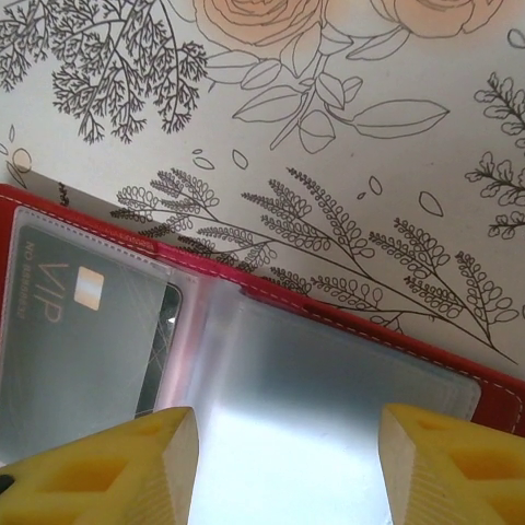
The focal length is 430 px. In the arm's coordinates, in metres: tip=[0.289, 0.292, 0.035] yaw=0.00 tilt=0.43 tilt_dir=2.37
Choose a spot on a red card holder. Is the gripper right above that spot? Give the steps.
Red card holder: pixel (510, 405)
Where the gripper would land: (310, 387)
Gap right in the picture ≈ 0.047 m
Gap up in the picture ≈ 0.000 m
Picture right, in the arm's axes = (cos(yaw), sin(yaw)) = (cos(0.00), sin(0.00)) = (1.000, 0.000)
Picture up, in the arm's axes = (-sin(yaw), cos(yaw)) = (0.000, 1.000)
Move = gap right · picture right + gap up · picture up = 0.047 · (1.000, 0.000) + 0.000 · (0.000, 1.000) = (0.047, 0.000) m
New position = tip + move = (0.289, 0.292) + (0.047, 0.000) = (0.336, 0.292) m
Distance to move = √(0.047² + 0.000²) = 0.047 m
Lined up (within 0.02 m)? 0.047 ≥ 0.02, so no
